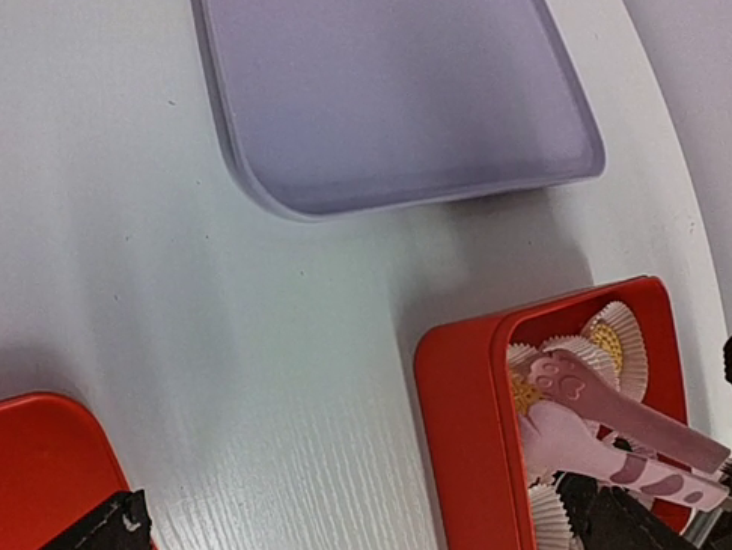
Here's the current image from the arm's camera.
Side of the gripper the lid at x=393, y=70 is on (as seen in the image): right
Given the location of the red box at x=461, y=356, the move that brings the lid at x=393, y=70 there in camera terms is 2.7 cm right, 15.4 cm down and 5.7 cm back.
